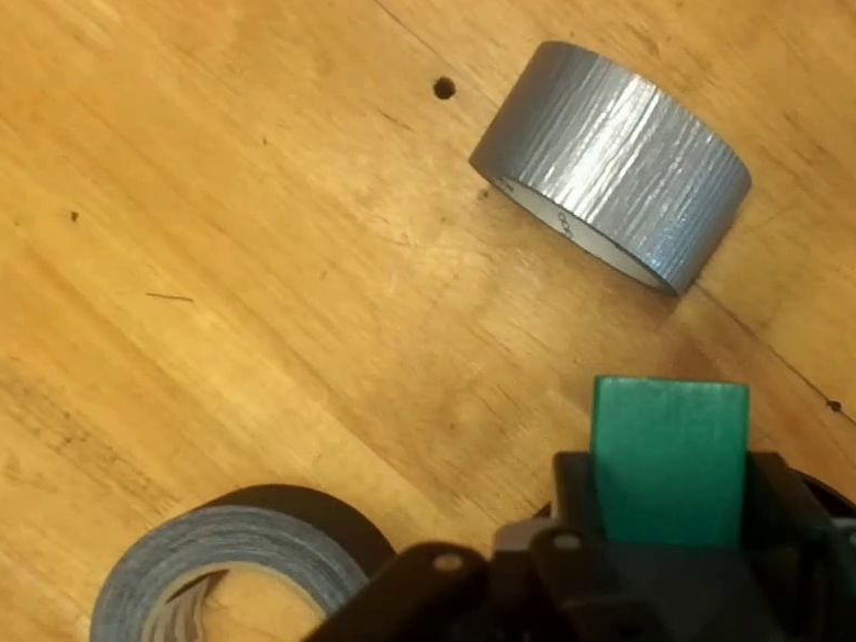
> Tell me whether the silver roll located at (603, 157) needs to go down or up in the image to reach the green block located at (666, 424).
down
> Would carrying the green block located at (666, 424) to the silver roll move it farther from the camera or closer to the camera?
farther
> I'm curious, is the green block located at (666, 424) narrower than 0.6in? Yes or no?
No.
